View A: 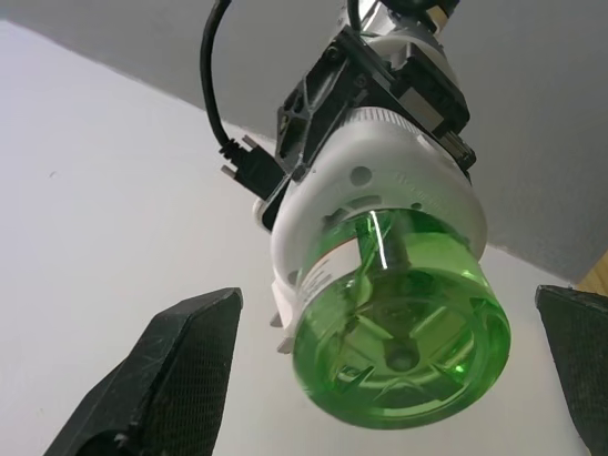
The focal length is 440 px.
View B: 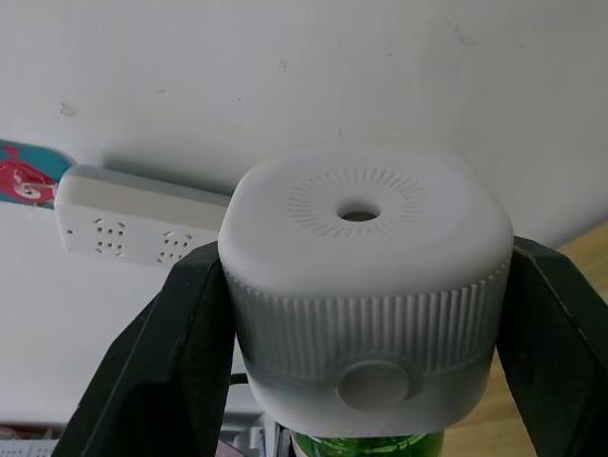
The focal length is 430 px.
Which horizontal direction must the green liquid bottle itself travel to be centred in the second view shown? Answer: left
